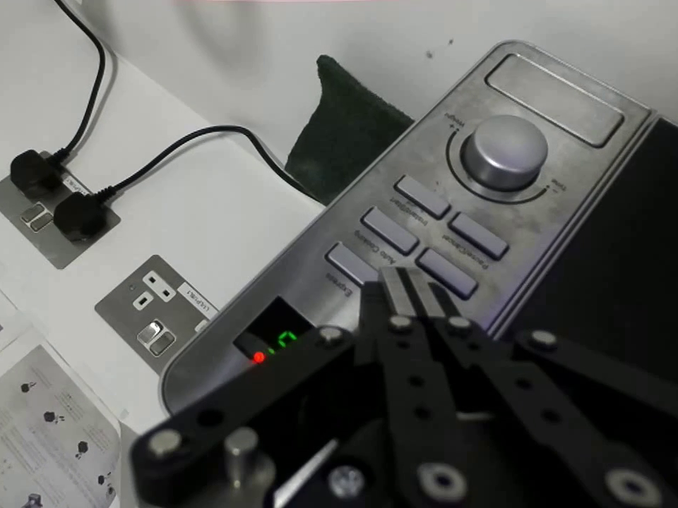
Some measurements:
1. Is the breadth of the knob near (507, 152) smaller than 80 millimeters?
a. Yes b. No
a
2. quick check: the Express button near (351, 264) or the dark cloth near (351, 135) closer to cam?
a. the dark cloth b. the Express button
b
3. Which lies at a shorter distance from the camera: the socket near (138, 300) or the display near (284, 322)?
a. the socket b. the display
b
